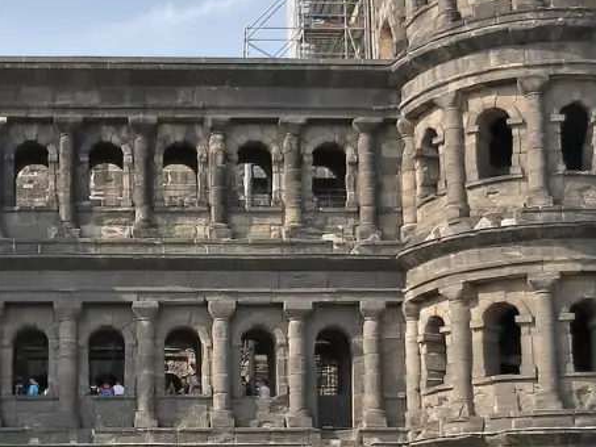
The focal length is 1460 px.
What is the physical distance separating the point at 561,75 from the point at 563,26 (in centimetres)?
100

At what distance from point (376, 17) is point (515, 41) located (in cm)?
629

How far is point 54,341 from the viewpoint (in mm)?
32324

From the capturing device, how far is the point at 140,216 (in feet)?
108

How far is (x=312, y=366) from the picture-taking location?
108 feet

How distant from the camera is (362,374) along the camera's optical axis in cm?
3282

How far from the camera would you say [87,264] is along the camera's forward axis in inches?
1281

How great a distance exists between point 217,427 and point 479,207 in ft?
24.3

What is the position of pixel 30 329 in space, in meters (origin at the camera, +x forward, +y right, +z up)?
(32.76, -6.08, -2.41)

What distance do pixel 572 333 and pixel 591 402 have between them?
71.7 inches

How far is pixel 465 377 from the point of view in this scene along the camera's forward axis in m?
30.9

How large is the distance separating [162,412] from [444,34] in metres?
10.3

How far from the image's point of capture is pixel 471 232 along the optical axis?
30.9 metres

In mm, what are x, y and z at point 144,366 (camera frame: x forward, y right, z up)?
(32270, -3422, -3186)

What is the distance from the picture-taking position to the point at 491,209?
103ft

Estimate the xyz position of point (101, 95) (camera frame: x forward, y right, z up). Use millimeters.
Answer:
(33404, -4510, 2965)

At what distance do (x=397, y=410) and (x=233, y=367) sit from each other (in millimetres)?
3769

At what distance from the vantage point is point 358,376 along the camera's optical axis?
32.9 metres
